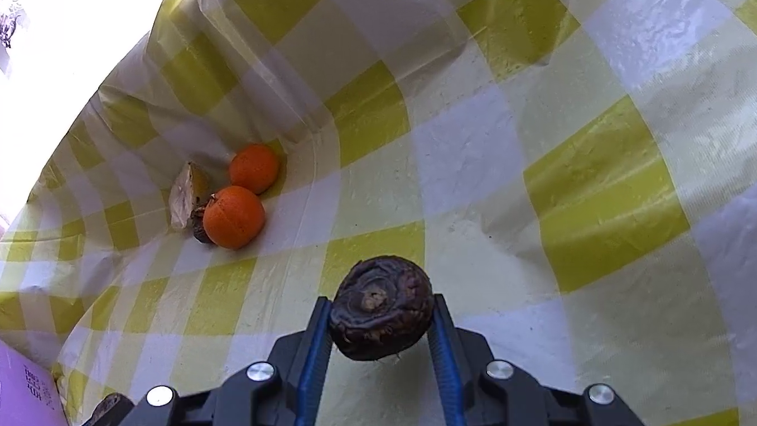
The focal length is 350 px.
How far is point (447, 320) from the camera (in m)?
0.10
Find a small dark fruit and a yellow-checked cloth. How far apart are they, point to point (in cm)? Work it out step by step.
Small dark fruit: at (381, 309), depth ~ 10.6 cm
Yellow-checked cloth: at (551, 82), depth ~ 13.4 cm
Difference across the image ~ 11.9 cm
Depth difference = 13.4 - 10.6 = 2.8 cm
Straight-line distance = sqrt(difference across the image**2 + depth difference**2) = sqrt(11.9**2 + 2.8**2) = 12.2 cm
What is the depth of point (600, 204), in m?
0.10
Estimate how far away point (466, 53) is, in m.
0.18
